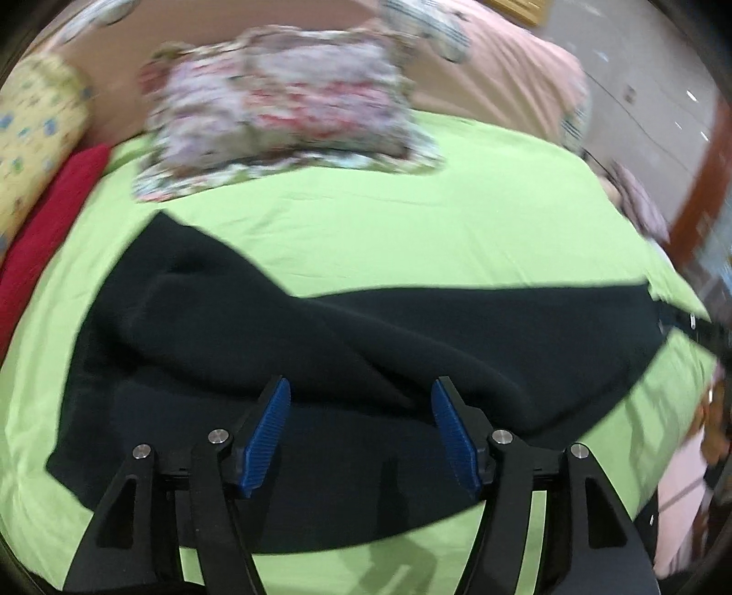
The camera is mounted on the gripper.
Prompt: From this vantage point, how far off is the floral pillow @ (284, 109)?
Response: 319mm

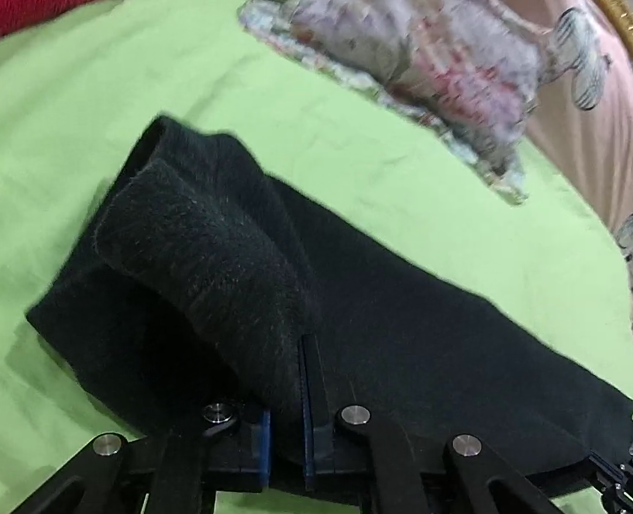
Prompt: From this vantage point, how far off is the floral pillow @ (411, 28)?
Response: 383mm

